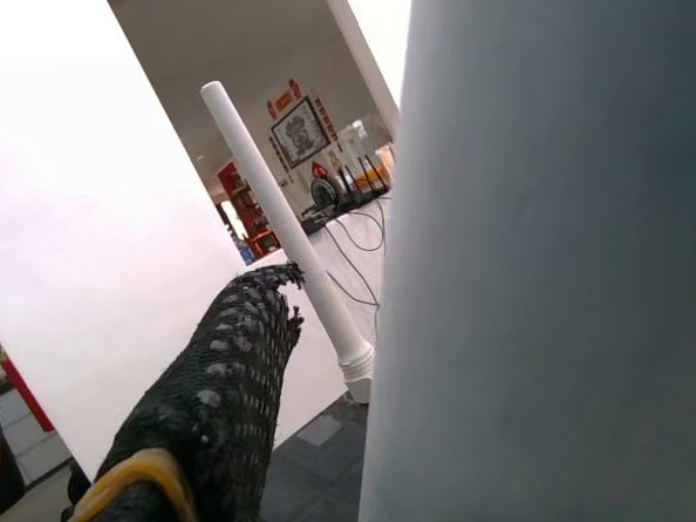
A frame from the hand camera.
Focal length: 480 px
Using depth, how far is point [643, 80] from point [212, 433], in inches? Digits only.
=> 2.5
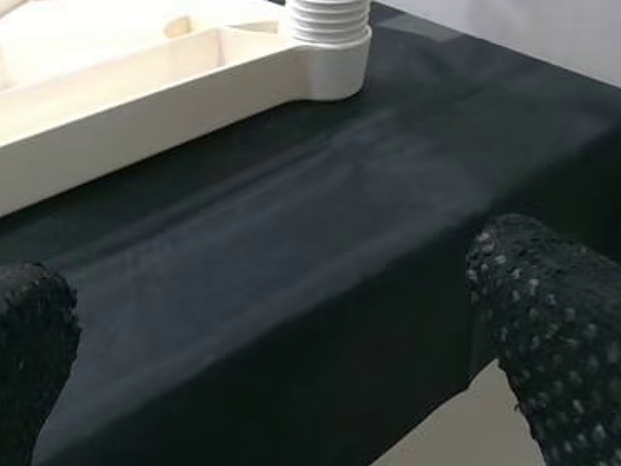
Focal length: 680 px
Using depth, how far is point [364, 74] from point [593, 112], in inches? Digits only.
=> 5.3
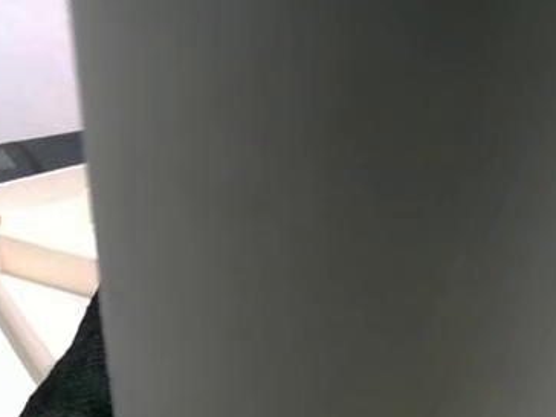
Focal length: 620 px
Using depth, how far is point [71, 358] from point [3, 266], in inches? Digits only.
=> 12.5
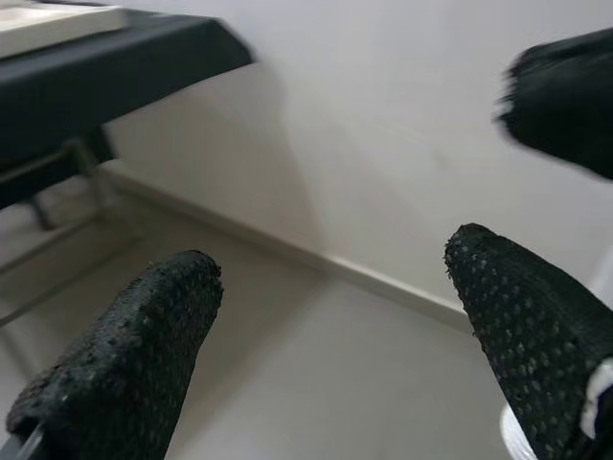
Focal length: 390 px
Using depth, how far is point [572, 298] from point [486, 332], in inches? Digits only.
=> 0.8
